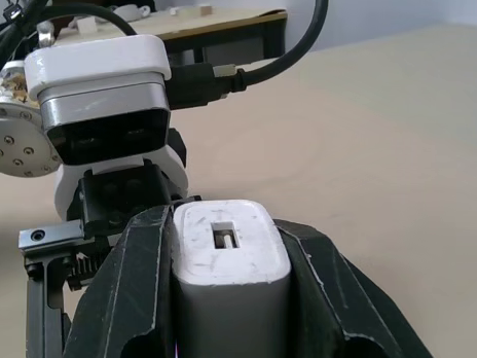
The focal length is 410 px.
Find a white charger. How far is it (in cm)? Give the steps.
Location: (231, 290)
Opposite edges: (176, 309), (287, 309)
Apparent size = 287 - 176 = 111 px
True size ≈ 2.0 cm
Depth = focal length * true size / apparent size = 410 * 2.0 / 111 = 7.4 cm
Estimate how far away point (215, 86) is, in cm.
16.0
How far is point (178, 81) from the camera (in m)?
0.16
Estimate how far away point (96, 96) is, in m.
0.13
